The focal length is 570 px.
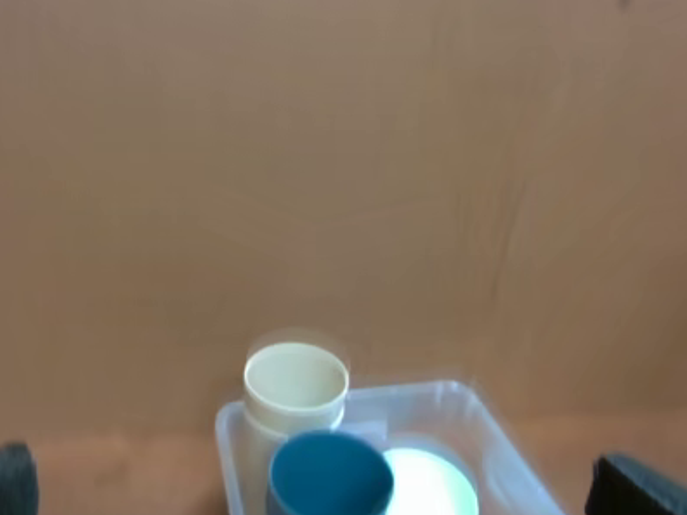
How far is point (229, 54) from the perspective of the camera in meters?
0.500

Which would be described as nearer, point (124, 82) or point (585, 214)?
point (124, 82)

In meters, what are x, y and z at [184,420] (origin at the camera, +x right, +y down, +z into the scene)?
(-0.196, 0.201, 0.682)

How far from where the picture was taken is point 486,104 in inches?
22.63

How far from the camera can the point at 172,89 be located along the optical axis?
19.77 inches

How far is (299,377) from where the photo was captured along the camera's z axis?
532mm

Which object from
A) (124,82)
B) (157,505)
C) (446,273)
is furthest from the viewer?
(446,273)

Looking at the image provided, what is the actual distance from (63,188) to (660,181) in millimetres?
646

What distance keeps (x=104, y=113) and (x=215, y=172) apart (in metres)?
0.112

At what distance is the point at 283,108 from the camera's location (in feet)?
1.746

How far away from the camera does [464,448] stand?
0.624 m

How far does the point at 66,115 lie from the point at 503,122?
422 mm

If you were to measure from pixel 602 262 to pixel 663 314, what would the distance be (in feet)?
0.480

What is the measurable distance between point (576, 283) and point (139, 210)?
0.523 m

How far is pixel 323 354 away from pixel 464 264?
8.92 inches

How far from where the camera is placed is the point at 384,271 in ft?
2.105

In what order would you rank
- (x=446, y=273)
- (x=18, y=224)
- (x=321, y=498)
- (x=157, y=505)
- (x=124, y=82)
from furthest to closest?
(x=446, y=273), (x=157, y=505), (x=18, y=224), (x=124, y=82), (x=321, y=498)

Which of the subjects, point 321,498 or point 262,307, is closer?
point 321,498

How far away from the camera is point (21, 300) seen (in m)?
0.566

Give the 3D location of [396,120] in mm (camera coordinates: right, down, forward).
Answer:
(51, -135, 562)

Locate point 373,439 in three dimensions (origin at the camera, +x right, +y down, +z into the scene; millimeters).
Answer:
(32, 196, 602)

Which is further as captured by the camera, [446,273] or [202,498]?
[446,273]

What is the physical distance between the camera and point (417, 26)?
525mm
